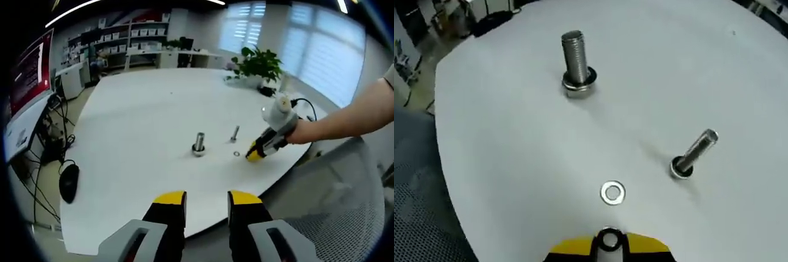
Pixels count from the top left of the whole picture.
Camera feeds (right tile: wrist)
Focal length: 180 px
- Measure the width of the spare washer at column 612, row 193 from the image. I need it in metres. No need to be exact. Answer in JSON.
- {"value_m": 0.02}
